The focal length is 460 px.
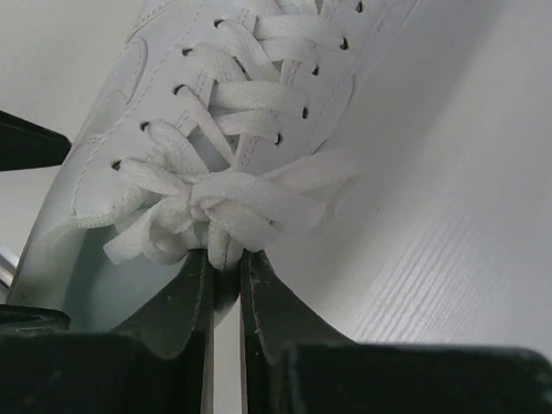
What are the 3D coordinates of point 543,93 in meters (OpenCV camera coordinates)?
(0.167, -0.072, 0.292)

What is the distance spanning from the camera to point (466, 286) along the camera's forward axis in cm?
30.1

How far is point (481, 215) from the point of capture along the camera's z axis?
0.30 metres

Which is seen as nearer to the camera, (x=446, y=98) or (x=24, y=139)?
(x=24, y=139)

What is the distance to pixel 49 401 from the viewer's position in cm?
3.1

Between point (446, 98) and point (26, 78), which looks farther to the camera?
point (26, 78)

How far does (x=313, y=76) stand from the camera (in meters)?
0.13

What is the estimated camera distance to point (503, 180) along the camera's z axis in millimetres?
297

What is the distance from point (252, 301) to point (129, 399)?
0.198 feet

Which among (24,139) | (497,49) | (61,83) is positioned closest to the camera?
(24,139)

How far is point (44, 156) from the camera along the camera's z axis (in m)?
0.17

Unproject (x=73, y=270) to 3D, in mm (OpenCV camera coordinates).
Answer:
(-64, 20, 139)

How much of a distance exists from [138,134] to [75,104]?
267mm

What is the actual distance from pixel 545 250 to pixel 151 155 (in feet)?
0.89

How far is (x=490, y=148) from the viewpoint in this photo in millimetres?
298

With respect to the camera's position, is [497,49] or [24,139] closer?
[24,139]

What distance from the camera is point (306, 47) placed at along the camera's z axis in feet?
0.42

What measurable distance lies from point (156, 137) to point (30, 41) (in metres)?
0.32

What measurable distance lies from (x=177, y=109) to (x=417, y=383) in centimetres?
10.0

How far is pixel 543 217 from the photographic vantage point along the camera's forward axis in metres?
0.29

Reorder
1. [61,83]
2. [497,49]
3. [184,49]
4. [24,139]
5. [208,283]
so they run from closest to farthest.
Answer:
[208,283]
[184,49]
[24,139]
[497,49]
[61,83]

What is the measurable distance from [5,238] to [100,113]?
288 mm

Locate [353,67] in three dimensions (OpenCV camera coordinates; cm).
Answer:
(2.4, -4.3, 14.0)
